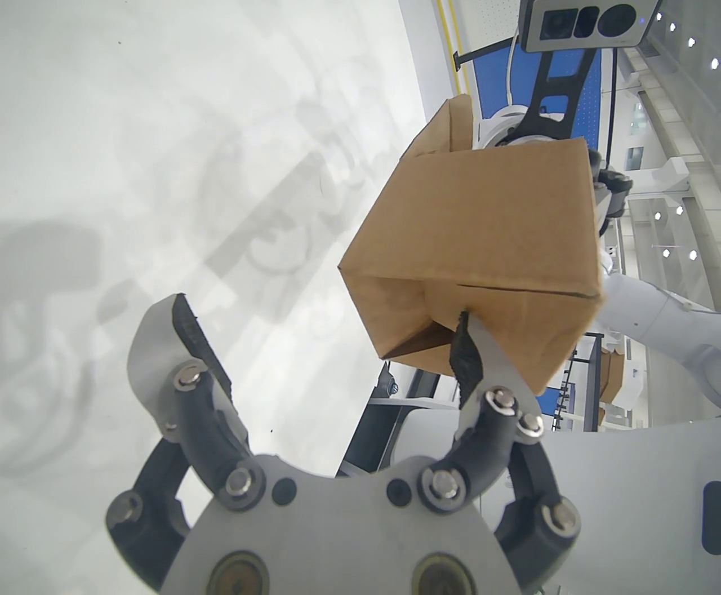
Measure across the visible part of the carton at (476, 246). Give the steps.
True size ≈ 9.7 cm
Edge pixels: (372, 207), (601, 293)
Size in pixels = sqrt((601 - 372)^2 + (293 - 207)^2) = 245 px
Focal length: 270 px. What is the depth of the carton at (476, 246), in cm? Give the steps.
Depth = focal length * true size / size in pixels = 270 * 9.7 / 245 = 10.7 cm
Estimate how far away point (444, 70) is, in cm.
207.2
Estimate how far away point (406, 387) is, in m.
2.006
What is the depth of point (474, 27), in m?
2.080
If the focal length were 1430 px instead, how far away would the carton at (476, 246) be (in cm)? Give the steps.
Depth = focal length * true size / size in pixels = 1430 * 9.7 / 245 = 56.6 cm
